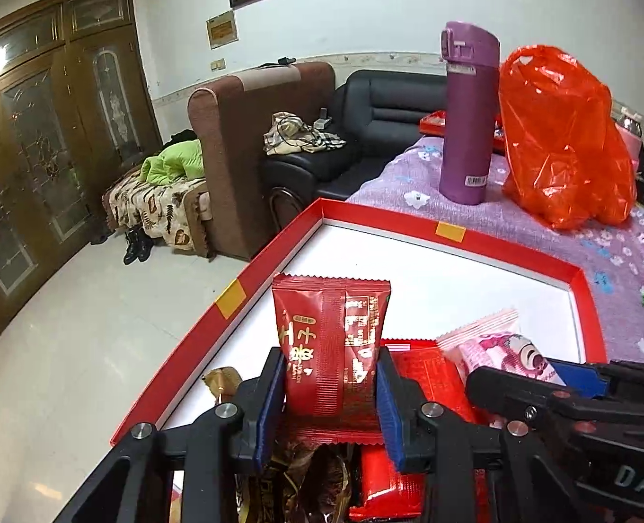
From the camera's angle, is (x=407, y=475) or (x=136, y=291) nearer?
(x=407, y=475)

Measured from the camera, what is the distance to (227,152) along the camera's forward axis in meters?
1.122

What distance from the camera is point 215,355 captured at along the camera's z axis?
17.7 cm

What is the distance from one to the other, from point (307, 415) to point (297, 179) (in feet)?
3.997

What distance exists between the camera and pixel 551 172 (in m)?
0.267

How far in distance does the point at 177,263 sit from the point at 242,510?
5.859 ft

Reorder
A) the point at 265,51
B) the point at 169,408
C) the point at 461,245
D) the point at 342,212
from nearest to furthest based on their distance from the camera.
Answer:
the point at 169,408 → the point at 461,245 → the point at 342,212 → the point at 265,51

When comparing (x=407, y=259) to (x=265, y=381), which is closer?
(x=265, y=381)

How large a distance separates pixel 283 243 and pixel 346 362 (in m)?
0.149

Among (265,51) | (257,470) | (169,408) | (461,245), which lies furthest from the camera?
(265,51)

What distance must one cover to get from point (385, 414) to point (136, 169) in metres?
2.695

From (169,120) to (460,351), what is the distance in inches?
129.23

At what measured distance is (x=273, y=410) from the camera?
84 millimetres

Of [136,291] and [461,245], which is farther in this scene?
[136,291]

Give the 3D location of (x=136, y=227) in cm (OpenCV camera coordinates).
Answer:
(-131.6, -26.2, 176.8)

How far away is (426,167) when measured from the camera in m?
0.400

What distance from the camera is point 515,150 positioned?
326mm

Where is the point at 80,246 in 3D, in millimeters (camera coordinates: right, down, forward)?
(-2324, -192, 2094)

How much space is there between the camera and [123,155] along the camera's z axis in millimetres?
2332

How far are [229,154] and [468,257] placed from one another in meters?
1.126

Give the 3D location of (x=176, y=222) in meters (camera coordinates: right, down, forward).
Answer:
(-0.836, -0.237, 1.531)

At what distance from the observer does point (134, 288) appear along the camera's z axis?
1506 millimetres

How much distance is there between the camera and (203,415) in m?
0.072
